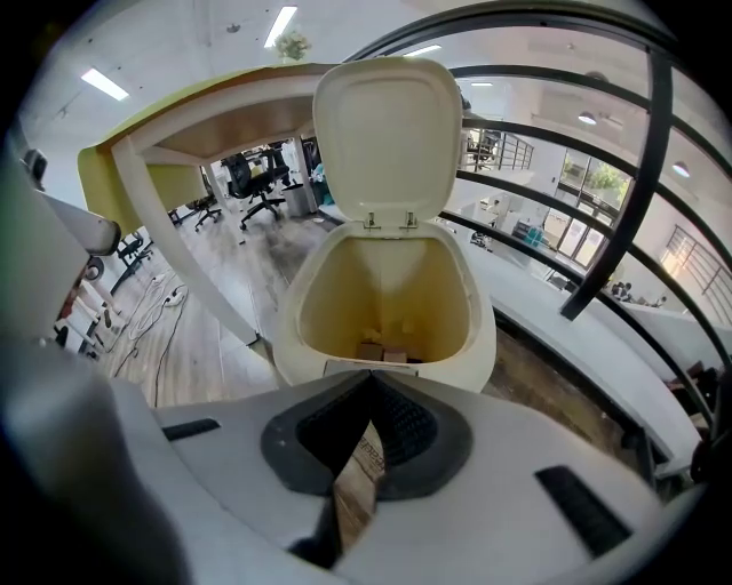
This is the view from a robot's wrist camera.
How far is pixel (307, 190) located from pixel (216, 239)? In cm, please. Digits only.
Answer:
118
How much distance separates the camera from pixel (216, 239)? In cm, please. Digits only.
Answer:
150
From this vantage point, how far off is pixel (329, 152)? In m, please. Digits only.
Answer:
0.20
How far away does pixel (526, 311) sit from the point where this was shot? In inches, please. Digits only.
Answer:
18
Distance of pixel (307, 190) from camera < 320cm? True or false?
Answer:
True.
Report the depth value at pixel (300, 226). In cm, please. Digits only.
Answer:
131
